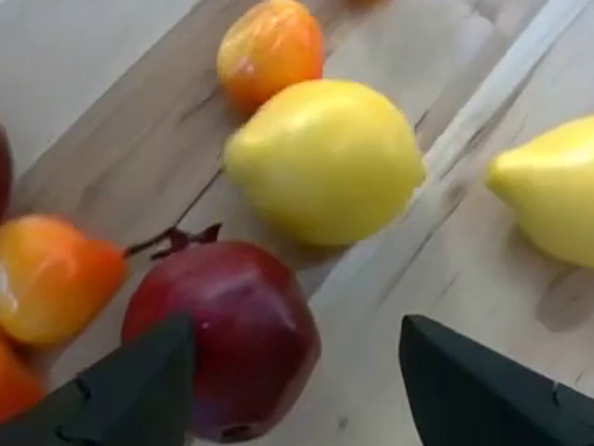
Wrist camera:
If the camera were pointing due south, would the dark red fruit @ (229,338) be east or west of the yellow lemon @ (324,160)?
=> east
Suppose the dark red fruit @ (229,338) is rotated so it points at the yellow lemon @ (324,160). Does it then point right or left in the camera's view?
=> right
